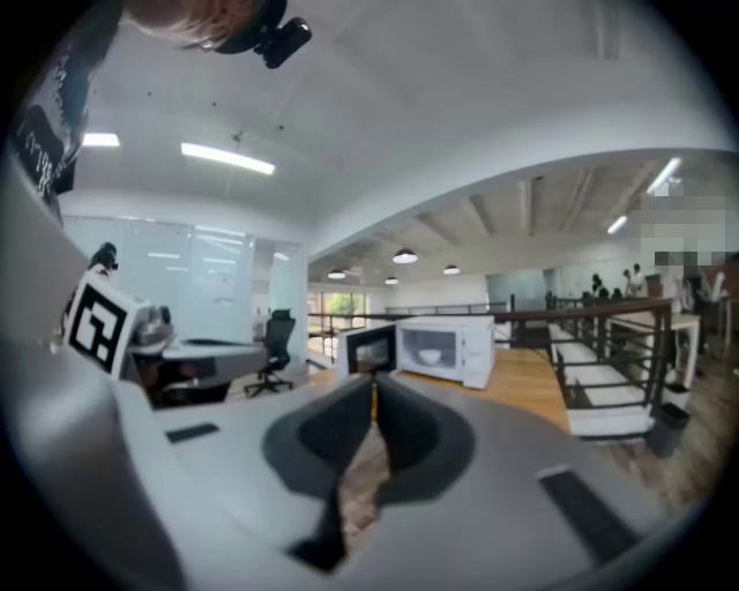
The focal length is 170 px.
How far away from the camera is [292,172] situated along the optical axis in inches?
103.02

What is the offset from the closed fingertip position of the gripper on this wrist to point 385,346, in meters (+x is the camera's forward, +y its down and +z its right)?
(0.661, 0.205, 0.060)

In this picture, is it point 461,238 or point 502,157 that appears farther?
point 461,238

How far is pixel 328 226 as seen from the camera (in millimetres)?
2975

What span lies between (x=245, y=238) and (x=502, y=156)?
3690 mm

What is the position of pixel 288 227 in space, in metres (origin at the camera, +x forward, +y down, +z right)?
(3.067, -1.218, -1.661)

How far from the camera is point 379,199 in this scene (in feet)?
6.862

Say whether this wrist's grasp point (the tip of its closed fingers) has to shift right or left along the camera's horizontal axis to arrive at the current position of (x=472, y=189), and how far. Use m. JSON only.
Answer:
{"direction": "right", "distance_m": 0.942}

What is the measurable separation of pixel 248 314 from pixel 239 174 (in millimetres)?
2405

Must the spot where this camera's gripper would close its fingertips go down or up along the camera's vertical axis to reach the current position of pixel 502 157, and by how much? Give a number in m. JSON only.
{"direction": "up", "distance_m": 1.208}

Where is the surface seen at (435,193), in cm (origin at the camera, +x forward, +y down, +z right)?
(153.9, -96.7, 62.0)

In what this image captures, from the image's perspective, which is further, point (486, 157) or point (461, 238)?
point (461, 238)

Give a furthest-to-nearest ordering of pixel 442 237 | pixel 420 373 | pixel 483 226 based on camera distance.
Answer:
pixel 442 237 > pixel 483 226 > pixel 420 373

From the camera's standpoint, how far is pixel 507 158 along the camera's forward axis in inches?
41.02

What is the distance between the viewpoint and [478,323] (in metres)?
0.594

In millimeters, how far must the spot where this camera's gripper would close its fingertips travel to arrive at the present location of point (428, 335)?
955

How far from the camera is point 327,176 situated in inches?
116.31

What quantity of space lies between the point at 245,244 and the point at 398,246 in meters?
4.545

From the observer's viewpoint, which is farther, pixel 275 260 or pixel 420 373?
pixel 275 260

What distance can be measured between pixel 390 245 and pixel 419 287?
183.5cm

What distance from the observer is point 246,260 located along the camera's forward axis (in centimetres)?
258.2

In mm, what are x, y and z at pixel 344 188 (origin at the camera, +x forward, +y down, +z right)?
(2678, -1731, -490)

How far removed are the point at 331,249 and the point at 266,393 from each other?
244.7 centimetres

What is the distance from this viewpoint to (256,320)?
3.140m

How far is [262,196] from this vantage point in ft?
8.840

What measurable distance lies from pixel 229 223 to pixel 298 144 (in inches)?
67.08

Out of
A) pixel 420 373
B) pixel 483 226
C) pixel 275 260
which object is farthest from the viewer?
pixel 483 226
